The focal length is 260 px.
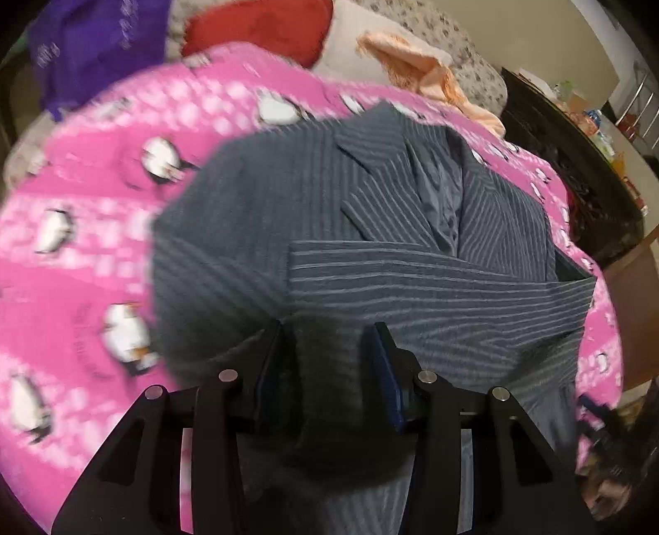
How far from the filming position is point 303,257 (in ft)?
0.463

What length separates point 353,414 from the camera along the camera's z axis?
11.1 cm

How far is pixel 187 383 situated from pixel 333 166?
6.84 inches

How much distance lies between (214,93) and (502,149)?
49.4 centimetres

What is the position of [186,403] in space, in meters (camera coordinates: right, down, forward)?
(-0.047, 0.045, 0.066)

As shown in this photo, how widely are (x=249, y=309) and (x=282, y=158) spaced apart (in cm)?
10.6

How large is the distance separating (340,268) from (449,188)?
162mm

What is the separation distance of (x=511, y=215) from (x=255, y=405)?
0.319 m

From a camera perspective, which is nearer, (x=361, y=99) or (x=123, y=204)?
(x=123, y=204)

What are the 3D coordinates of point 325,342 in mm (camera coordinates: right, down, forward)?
(-2, 37, 123)

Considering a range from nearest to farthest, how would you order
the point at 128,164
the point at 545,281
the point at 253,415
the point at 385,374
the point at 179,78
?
1. the point at 253,415
2. the point at 385,374
3. the point at 128,164
4. the point at 179,78
5. the point at 545,281

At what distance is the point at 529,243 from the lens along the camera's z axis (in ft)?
0.803

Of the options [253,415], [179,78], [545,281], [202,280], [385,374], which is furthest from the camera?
[545,281]

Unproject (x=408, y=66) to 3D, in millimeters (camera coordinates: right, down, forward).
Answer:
(207, -519, 488)

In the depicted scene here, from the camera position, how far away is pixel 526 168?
39.5cm

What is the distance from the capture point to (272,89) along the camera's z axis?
0.197 meters

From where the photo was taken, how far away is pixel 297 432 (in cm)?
10.7

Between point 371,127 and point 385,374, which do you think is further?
point 371,127

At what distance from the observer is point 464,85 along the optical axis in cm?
66.6

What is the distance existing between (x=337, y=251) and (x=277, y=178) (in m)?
0.066

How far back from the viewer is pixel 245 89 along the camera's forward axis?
186 mm

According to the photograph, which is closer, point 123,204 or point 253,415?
point 253,415

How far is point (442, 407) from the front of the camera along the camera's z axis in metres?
0.062
